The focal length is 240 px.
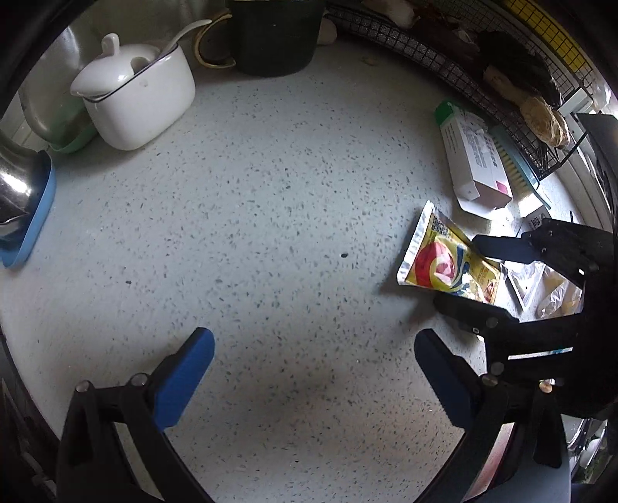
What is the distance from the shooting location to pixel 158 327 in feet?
0.357

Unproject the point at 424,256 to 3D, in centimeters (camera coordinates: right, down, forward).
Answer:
(7.1, -0.2, 13.8)

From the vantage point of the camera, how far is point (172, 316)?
0.112m

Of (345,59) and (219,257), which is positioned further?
(345,59)

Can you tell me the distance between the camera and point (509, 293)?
0.149 m

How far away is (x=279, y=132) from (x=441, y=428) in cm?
24.0

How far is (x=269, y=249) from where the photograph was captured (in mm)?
129

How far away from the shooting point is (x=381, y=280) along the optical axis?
135 millimetres

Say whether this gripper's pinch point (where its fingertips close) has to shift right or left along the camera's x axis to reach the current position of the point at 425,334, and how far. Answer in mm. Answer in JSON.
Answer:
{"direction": "right", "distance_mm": 52}

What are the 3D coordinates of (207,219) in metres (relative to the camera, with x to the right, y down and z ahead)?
(-0.062, -0.023, 0.128)

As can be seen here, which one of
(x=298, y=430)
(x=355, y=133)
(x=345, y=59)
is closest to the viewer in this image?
(x=298, y=430)

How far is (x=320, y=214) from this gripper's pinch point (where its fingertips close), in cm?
6.1

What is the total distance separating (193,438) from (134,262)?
0.111m

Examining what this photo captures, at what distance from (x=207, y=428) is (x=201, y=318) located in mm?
66

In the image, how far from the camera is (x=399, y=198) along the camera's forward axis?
15.0 cm

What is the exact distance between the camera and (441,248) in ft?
0.458

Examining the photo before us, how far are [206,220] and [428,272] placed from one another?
138 mm

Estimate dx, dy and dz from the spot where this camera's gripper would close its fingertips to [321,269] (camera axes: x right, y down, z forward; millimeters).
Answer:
(5, -29, 0)

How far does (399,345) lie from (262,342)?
0.078 metres

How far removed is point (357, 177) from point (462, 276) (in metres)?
0.098

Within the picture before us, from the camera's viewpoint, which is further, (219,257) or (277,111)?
(277,111)

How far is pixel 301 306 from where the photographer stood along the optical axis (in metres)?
0.125

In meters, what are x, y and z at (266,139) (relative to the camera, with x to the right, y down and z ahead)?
(-0.032, -0.082, 0.146)

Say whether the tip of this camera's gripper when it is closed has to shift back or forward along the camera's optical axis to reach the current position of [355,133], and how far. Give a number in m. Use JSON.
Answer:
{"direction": "forward", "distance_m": 0.028}

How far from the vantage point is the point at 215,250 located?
12.4cm

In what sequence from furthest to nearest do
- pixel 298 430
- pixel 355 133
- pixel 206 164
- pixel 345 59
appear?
pixel 345 59 > pixel 355 133 > pixel 206 164 > pixel 298 430
